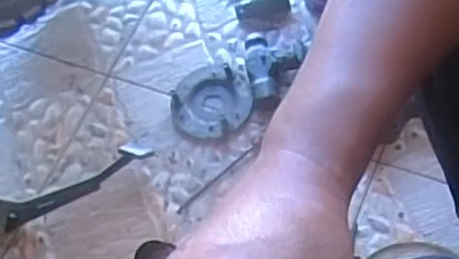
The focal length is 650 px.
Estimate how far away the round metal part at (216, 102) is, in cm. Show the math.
Opposite edges: (170, 101), (253, 101)
Physical span ≈ 11.5 cm
Span in the image = 253 − 170 = 83 px
Distance = focal length × physical span / span in the image = 650 × 11.5 / 83 = 90.1 cm
